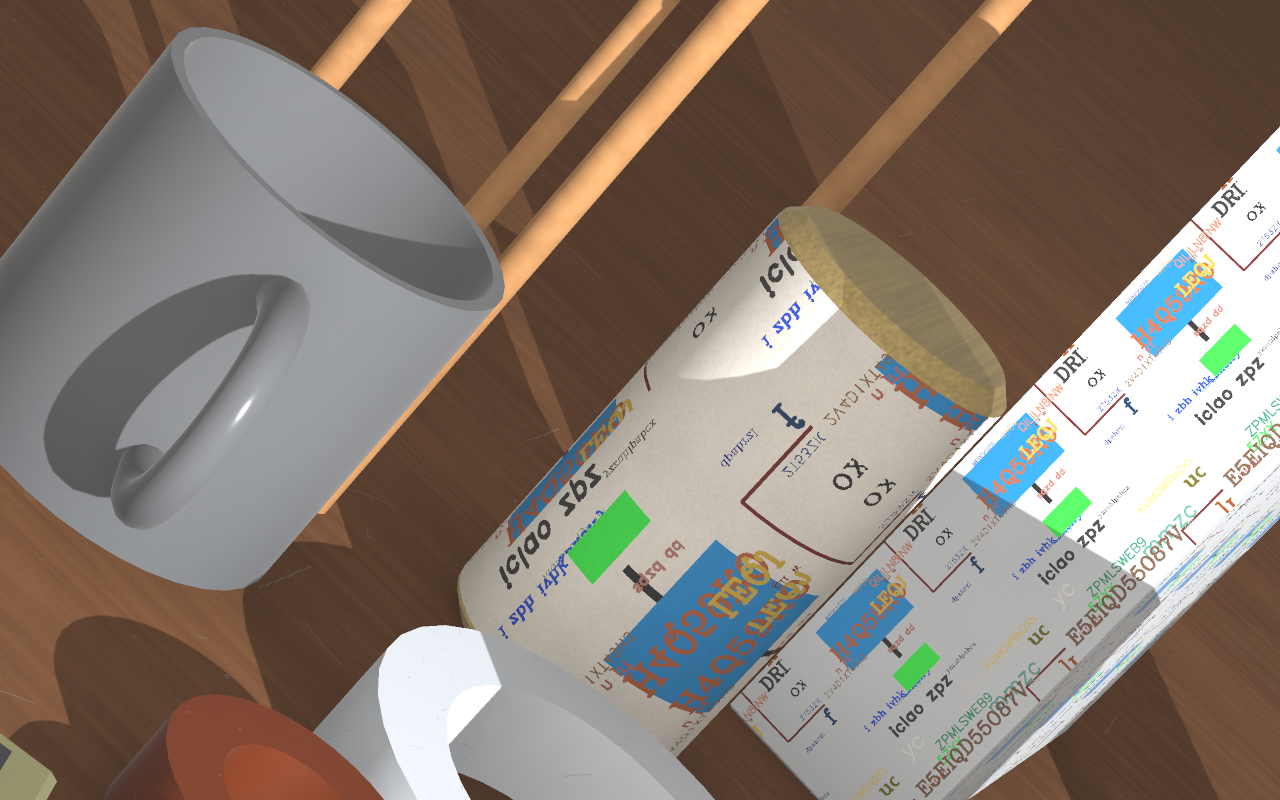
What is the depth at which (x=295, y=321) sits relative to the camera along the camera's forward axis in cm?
52.8

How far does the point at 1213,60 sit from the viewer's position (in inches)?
118.91

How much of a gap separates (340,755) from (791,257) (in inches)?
6.16

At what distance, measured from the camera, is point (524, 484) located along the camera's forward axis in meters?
0.748

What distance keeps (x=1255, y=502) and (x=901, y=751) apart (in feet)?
0.361

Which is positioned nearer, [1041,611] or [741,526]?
[741,526]

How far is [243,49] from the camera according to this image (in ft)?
1.963

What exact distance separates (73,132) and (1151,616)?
309 millimetres

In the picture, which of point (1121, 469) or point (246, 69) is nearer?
point (246, 69)

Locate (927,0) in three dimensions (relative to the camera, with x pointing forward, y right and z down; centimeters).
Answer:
(192.0, 19.2, -26.6)

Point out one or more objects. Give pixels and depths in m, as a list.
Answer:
- mug (217, 280): 0.546 m

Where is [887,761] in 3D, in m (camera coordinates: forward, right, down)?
(0.713, 0.061, 0.089)

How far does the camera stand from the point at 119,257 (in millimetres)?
553

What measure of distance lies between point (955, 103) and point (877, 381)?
109.3 centimetres

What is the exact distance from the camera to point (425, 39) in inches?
39.64

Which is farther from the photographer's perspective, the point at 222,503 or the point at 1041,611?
the point at 1041,611

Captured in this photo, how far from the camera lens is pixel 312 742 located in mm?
523

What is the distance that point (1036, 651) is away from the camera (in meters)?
0.697
